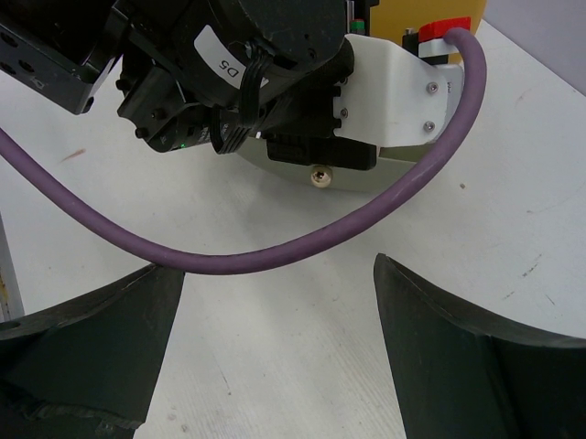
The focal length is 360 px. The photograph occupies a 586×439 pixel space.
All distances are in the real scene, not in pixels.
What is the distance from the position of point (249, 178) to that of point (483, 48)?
1.249 ft

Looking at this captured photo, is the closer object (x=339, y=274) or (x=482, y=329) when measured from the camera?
(x=482, y=329)

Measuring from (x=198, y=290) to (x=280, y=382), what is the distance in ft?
0.407

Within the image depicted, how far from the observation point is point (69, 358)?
0.243ft

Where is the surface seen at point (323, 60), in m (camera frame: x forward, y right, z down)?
(0.140, 0.012, -0.064)

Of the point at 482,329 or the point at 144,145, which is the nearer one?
the point at 482,329

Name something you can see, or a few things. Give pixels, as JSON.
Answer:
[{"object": "cable", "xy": [274, 258]}]

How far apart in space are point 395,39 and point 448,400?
330 mm

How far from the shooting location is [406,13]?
30.6cm

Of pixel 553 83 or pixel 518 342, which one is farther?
pixel 553 83

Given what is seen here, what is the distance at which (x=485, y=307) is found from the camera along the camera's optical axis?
1.139 feet

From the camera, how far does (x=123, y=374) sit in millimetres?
98

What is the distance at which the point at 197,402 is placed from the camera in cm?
32.5

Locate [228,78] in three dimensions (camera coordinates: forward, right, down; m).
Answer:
(0.145, -0.026, -0.060)

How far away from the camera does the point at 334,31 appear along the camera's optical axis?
0.142 m

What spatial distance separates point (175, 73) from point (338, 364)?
11.03 inches

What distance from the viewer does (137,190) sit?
429mm

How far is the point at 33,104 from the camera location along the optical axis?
50.2 centimetres
